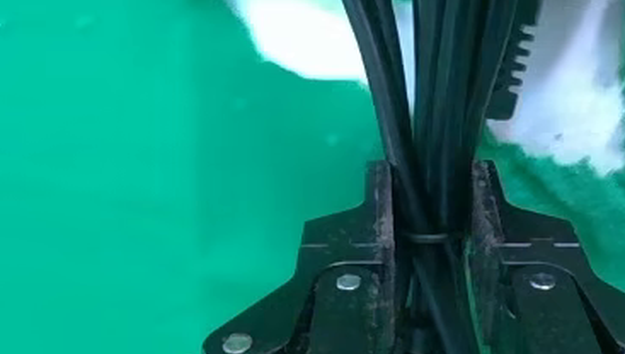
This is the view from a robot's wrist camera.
(1) The spot at pixel (87, 0) and the spot at pixel (598, 138): which is further from the camera?
1. the spot at pixel (598, 138) 2. the spot at pixel (87, 0)
Solution: 2.
(2) Which of these two is further from the camera: the spot at pixel (607, 21), the spot at pixel (33, 194)?
1. the spot at pixel (607, 21) 2. the spot at pixel (33, 194)
Solution: 2.
(3) How far away from the viewer does the spot at pixel (564, 60) sit?
1. 66 mm 2. 114 mm 3. 196 mm 4. 38 mm
Solution: 3.
(4) Camera distance of the spot at pixel (520, 123)?
1. 414 mm 2. 204 mm 3. 100 mm
Solution: 2.
(5) What's the camera depth reading for the spot at pixel (28, 22)?
1. 458 mm 2. 265 mm
Solution: 2.
(6) Estimate the real-world distance between the spot at pixel (87, 0) and the spot at pixel (33, 194).
1. 47 mm 2. 73 mm
Solution: 2.
